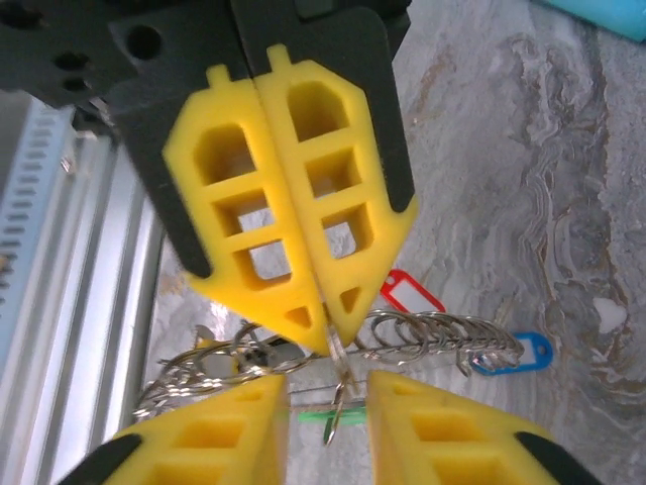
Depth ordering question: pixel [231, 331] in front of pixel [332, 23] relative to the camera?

Nope

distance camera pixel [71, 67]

Approximately 8.2 cm

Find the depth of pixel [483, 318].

Approximately 24.4 cm

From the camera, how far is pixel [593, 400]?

Approximately 22.3 cm

